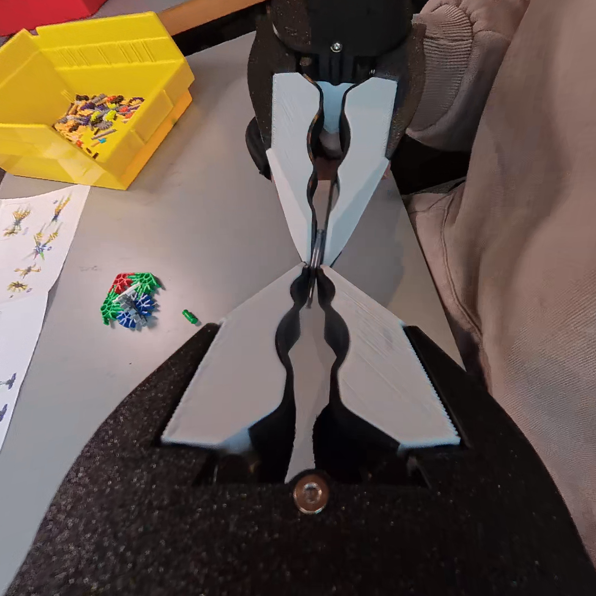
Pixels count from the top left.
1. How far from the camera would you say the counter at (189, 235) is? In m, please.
0.350 m.
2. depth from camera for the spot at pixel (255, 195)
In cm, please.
35.0 cm.
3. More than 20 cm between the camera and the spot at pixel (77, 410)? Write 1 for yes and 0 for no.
1
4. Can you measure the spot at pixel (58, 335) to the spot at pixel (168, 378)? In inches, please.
13.1 in.
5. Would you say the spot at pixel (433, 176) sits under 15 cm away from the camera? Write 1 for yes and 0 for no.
0
